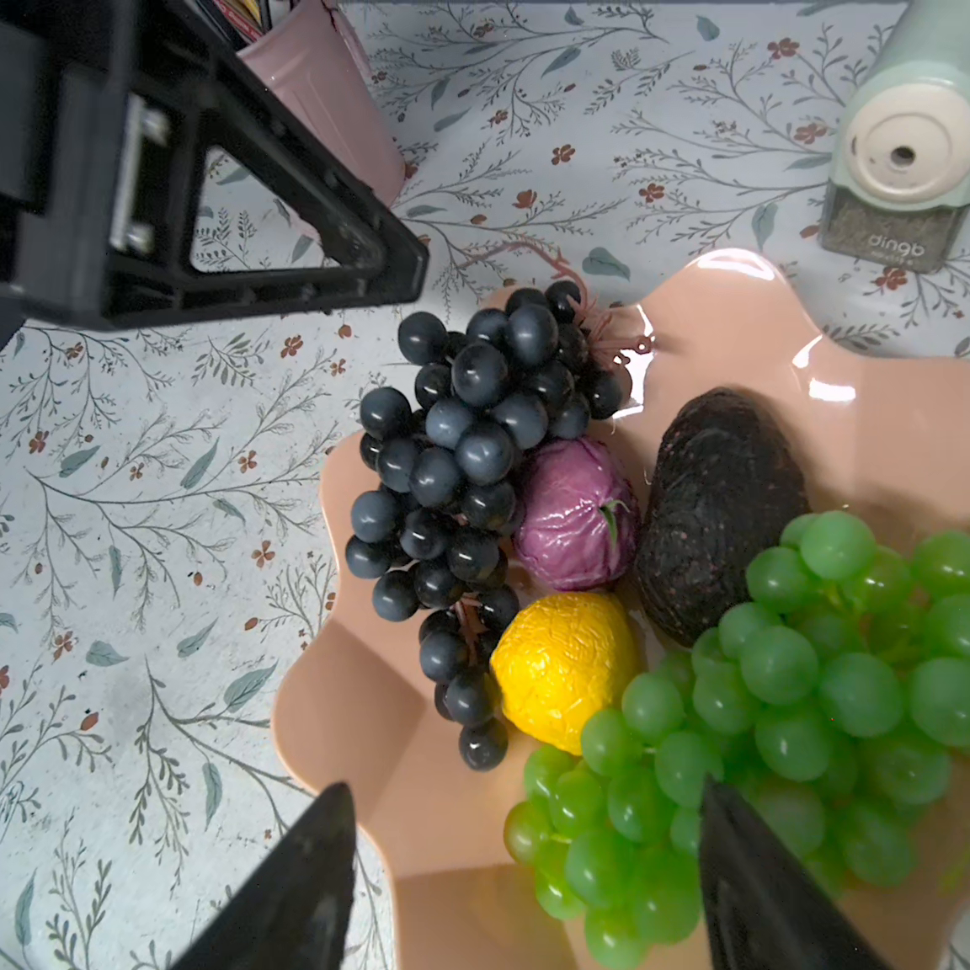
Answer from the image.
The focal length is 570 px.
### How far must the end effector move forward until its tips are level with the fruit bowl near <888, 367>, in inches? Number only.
5

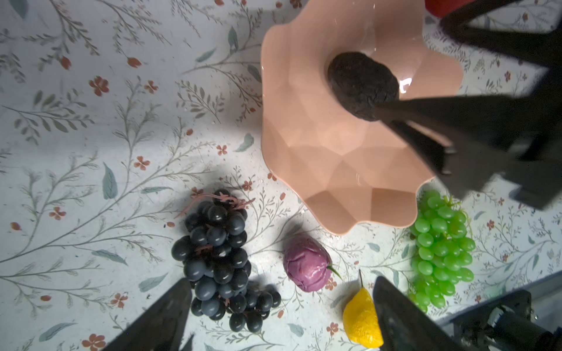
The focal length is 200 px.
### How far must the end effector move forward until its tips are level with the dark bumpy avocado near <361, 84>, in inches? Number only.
7

